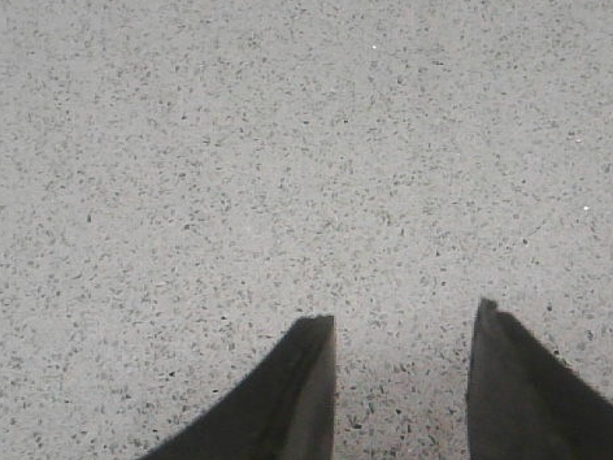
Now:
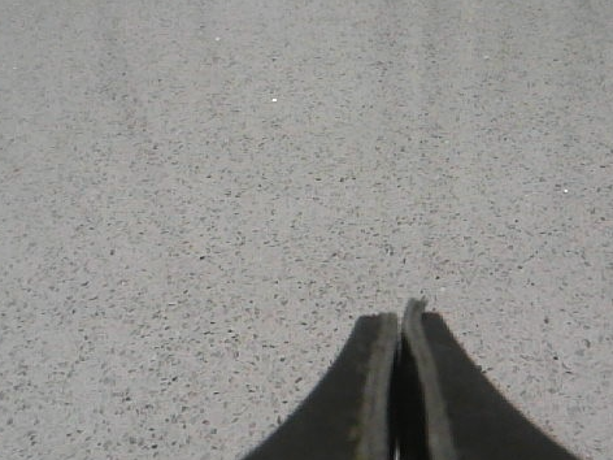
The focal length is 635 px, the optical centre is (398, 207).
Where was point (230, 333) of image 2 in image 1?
[224, 321]
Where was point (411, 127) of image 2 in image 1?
[408, 49]
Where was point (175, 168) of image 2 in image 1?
[145, 104]
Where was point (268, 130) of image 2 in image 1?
[245, 51]
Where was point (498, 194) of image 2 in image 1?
[504, 144]
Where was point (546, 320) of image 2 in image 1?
[549, 307]
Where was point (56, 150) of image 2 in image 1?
[8, 77]
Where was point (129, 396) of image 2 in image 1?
[128, 394]
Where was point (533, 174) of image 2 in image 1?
[544, 118]
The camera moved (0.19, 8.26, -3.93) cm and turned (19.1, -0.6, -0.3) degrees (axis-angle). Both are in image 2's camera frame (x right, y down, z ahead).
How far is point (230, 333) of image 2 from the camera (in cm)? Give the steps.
Match in image 1: (224, 321)
Lens distortion: small
With the camera's turn undone = (224, 321) rotated by (-19.1, 0.6, 0.3) degrees = (208, 561)
Shift in y = 561 - 333 = 228 px
Pixels from centre = 561 - 207 = 354 px
Depth = (focal length * move down - pixels from centre * move ahead) / shift = (635 * 8.26 - 354 * (-3.93)) / 228 = (5245.1 - (-1391.22)) / 228 = 6636.32 / 228 = 29.1 cm
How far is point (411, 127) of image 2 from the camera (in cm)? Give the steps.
Match in image 1: (408, 49)
Lens distortion: small
With the camera's turn undone = (408, 49) rotated by (-19.1, 0.6, 0.3) degrees = (415, 264)
Shift in y = 264 - 127 = 137 px
Pixels from centre = 264 - 207 = 57 px
Depth = (focal length * move down - pixels from centre * move ahead) / shift = (635 * 8.26 - 57 * (-3.93)) / 137 = (5245.1 - (-224.01)) / 137 = 5469.11 / 137 = 39.9 cm
